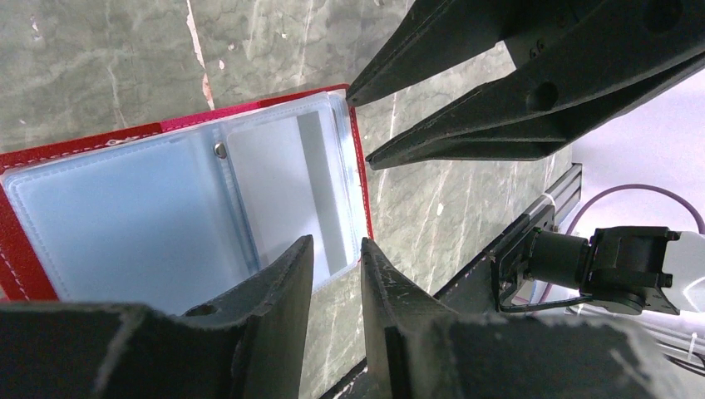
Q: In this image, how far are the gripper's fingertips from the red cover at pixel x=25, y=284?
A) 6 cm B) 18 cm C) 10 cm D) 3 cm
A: C)
